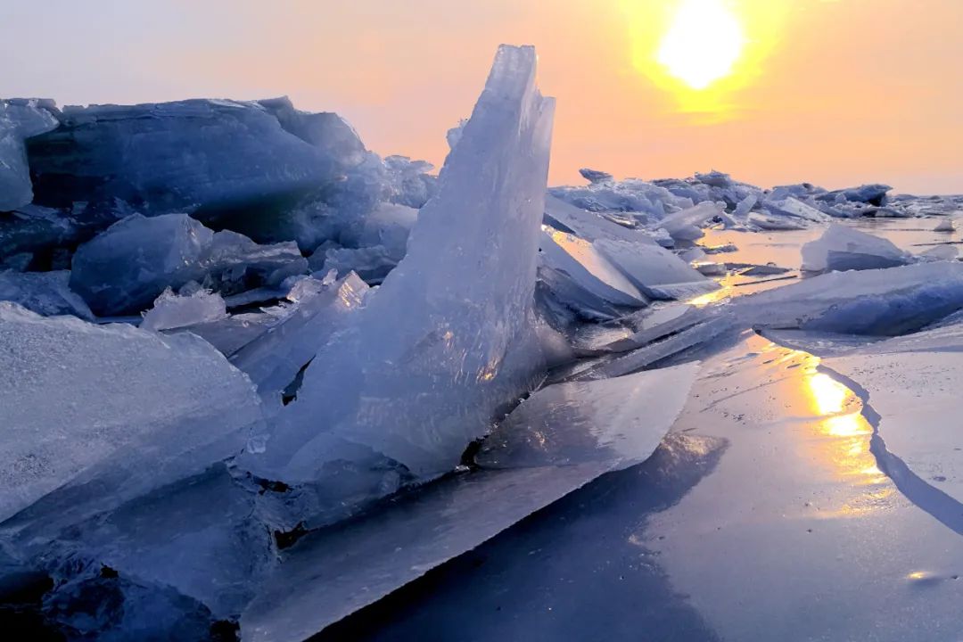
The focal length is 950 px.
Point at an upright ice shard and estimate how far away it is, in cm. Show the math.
Pixel: (441, 307)
Opposite edges: (306, 481), (533, 49)
Size in pixels = sqrt((533 - 306)**2 + (481 - 49)**2) = 488 px
True size ~ 95.0 cm
Distance from the camera = focal length * true size / size in pixels = 950 * 95.0 / 488 = 184.9 cm
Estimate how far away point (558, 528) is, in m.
1.63
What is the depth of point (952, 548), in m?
1.36
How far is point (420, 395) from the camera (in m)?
1.80
